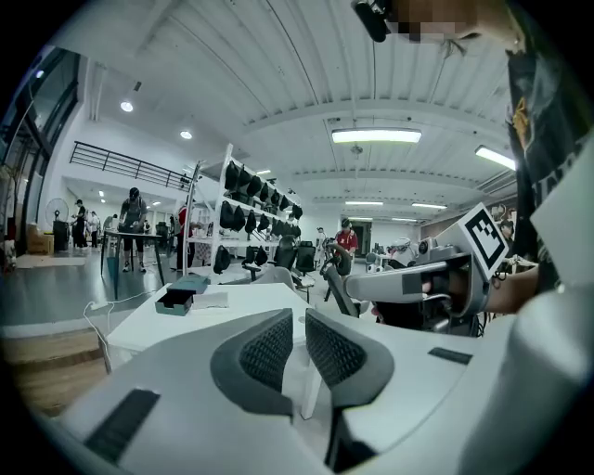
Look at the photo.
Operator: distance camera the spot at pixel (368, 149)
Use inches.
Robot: 88.0 in
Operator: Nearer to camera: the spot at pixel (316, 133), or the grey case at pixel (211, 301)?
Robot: The grey case at pixel (211, 301)
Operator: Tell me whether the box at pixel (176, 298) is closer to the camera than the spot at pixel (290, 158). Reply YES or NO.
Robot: YES
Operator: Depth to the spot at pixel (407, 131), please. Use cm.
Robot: 121.5 cm
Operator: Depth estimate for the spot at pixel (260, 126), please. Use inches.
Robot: 69.1 in
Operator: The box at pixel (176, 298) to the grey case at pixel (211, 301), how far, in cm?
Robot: 16.7 cm
